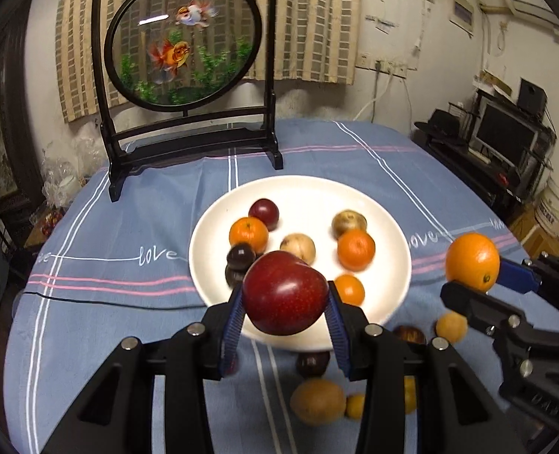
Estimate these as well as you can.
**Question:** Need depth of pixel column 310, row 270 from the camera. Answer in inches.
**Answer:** 4.0 in

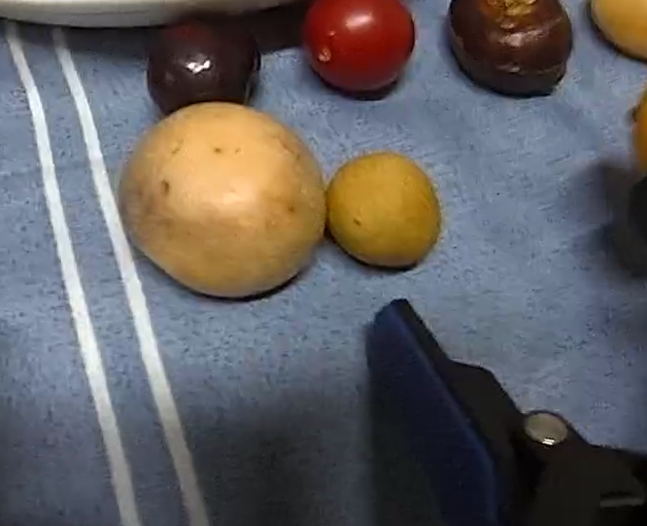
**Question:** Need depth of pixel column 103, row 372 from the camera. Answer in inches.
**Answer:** 4.8 in

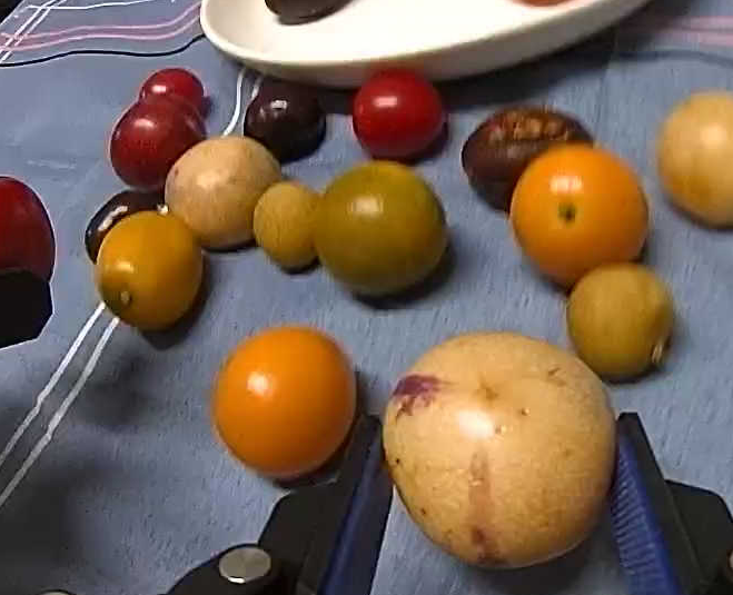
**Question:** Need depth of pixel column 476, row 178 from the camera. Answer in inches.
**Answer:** 8.3 in

